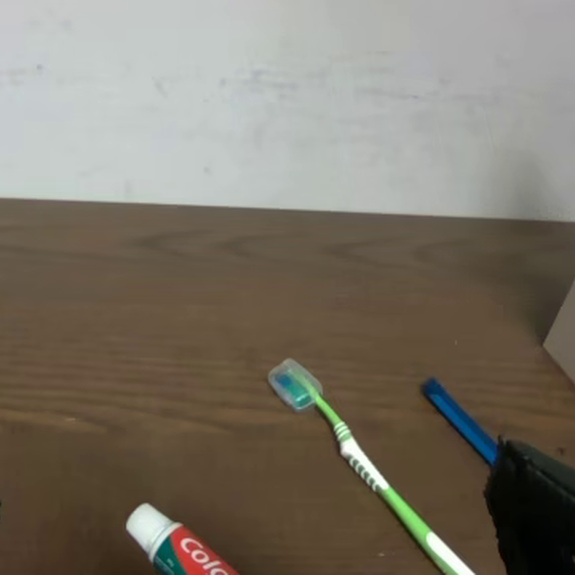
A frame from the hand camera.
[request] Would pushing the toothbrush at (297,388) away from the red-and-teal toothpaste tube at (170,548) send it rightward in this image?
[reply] yes
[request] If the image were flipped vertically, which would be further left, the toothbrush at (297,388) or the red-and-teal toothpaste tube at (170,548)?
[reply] the red-and-teal toothpaste tube
